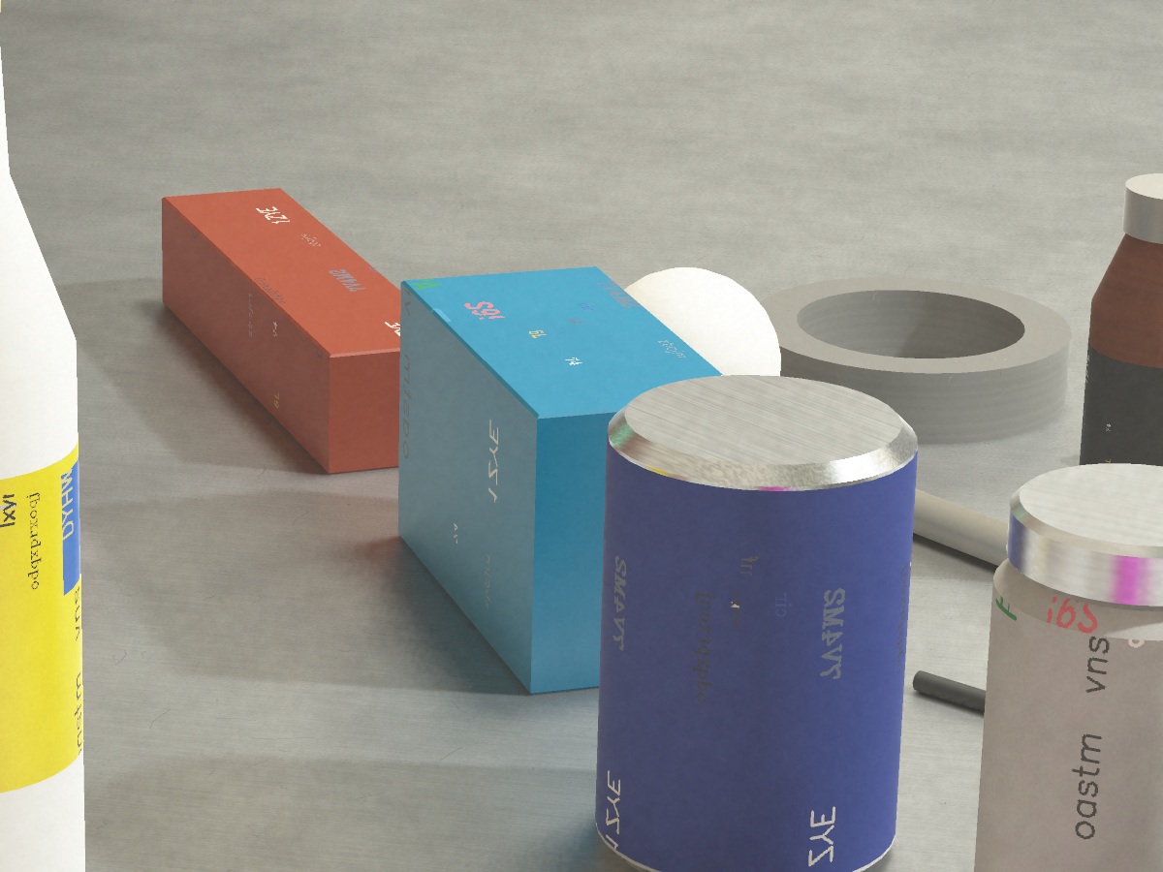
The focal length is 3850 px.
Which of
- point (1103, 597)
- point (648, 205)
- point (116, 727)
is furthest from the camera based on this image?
point (648, 205)

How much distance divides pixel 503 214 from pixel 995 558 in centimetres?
40.0

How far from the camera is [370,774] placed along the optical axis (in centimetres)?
98.2

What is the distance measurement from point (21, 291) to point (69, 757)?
0.11 metres

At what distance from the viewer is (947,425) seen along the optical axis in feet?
4.05

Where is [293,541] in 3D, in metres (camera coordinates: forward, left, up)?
(1.139, 0.085, -0.031)

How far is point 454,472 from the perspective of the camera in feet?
3.56

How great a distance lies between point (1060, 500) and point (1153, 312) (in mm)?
250

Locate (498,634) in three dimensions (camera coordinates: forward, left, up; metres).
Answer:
(1.056, 0.023, -0.054)

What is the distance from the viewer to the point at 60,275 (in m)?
1.39

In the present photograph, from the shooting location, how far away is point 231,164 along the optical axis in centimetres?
153.8

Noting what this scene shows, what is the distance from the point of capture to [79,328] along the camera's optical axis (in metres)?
1.33

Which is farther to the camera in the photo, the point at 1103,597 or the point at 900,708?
the point at 900,708

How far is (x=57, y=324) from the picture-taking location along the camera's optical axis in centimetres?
85.5

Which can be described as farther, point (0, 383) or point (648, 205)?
point (648, 205)

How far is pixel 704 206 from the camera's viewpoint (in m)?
1.50

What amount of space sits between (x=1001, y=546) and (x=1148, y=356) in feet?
0.25

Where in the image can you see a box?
(290, 319)
